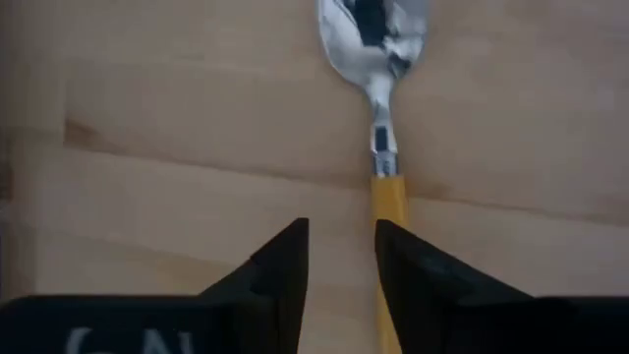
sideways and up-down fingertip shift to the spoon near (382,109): Right: 17 mm, up: 38 mm.
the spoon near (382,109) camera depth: 134 mm.
